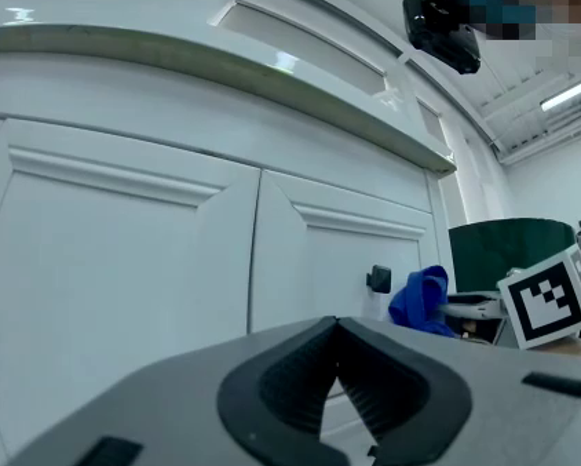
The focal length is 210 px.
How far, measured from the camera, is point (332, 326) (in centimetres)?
9.8

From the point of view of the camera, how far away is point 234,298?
0.17m

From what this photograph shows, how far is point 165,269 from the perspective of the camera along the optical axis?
16.0 cm

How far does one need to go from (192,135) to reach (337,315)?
23.0 cm

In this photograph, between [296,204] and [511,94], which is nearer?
[296,204]

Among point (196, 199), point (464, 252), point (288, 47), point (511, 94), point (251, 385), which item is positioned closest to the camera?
point (251, 385)

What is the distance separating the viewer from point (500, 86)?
1.58 metres

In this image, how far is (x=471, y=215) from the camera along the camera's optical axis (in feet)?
5.77

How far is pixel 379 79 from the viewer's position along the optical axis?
67.39 inches

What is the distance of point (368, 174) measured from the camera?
0.26m

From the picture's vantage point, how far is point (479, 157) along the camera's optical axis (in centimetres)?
228.0

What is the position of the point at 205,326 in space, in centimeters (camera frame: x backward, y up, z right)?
(-16.0, -7.4, -6.9)

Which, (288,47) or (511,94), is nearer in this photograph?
(288,47)

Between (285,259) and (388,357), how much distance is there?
136mm

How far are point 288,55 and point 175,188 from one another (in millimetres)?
197

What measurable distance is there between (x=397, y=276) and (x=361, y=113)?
22.6 centimetres

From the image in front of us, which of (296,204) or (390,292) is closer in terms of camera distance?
(296,204)

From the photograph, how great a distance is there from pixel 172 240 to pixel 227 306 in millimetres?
69

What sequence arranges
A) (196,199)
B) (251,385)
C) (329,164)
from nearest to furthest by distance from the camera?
(251,385)
(196,199)
(329,164)

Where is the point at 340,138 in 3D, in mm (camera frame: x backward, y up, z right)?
(-258, 129, 65)

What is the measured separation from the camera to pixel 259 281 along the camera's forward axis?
18.0 centimetres

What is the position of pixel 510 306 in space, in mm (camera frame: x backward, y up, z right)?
(-111, -69, 181)

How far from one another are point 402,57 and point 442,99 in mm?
866
